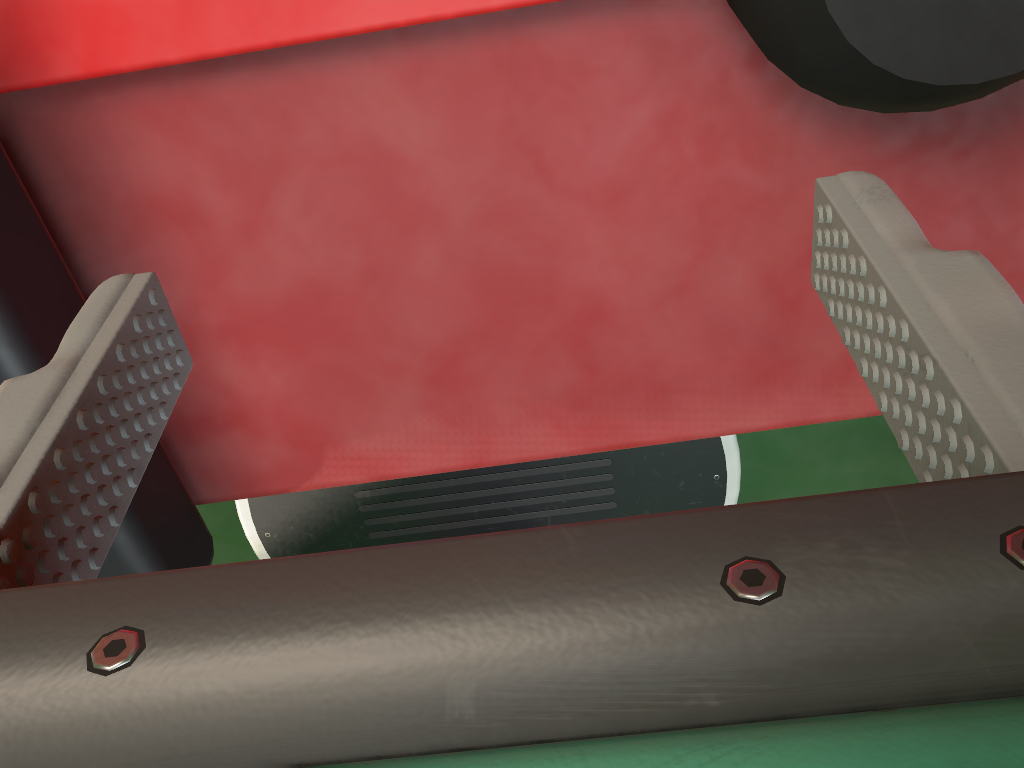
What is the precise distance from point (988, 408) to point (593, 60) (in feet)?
0.841

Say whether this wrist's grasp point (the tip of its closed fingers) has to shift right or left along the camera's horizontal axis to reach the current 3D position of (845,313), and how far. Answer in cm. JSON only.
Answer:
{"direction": "right", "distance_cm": 5.5}

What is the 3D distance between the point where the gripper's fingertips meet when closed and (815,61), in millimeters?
181

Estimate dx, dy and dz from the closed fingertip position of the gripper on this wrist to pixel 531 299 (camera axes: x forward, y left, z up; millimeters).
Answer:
(225, -13, 16)

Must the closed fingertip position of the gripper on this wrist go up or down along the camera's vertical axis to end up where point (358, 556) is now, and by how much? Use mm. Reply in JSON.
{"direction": "down", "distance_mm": 33}

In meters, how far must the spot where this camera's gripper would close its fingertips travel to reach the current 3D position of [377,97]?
0.197

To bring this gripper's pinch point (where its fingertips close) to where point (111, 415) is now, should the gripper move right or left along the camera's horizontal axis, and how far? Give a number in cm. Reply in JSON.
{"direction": "left", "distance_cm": 5.5}

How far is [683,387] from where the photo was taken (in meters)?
0.417

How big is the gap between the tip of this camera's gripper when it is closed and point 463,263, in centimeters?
21.6

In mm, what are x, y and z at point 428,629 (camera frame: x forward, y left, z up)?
(73, 6, -19)

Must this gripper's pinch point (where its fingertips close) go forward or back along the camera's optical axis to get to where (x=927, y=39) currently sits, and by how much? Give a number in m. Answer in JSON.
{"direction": "forward", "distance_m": 0.110}

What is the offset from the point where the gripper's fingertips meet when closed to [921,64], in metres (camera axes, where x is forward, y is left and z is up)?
(0.114, -0.125, 0.075)

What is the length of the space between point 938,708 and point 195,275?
1.172ft

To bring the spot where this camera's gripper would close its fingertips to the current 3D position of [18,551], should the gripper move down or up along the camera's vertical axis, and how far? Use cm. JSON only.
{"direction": "down", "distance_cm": 3.9}

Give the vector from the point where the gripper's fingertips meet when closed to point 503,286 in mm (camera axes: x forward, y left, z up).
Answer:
(221, -1, 21)

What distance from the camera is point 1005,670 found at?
0.205 ft

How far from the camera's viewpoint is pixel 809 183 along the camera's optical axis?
361mm

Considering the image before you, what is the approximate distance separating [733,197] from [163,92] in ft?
0.696

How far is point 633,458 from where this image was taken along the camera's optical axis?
1.040 meters

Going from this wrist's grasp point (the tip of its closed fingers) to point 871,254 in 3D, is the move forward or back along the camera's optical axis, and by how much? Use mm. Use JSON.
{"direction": "back", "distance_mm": 32}
